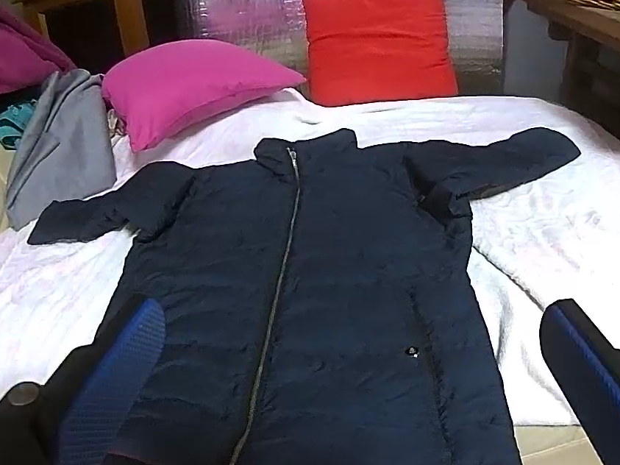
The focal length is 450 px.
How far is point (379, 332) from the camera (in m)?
0.458
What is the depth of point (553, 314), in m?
0.104
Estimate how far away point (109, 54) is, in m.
1.176
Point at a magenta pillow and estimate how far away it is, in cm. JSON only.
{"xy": [195, 82], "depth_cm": 89.8}
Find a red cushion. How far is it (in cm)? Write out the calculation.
Location: (379, 41)
Edges: (307, 49), (448, 37)
Apparent size = √((448 - 307)² + (49 - 37)²) = 142 px
Real size ≈ 39.6 cm
Distance = focal length × real size / apparent size = 450 × 39.6 / 142 = 125.5 cm
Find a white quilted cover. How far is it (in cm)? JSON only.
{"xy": [599, 229], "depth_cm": 58.7}
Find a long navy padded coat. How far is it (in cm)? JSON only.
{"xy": [312, 295], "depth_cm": 51.3}
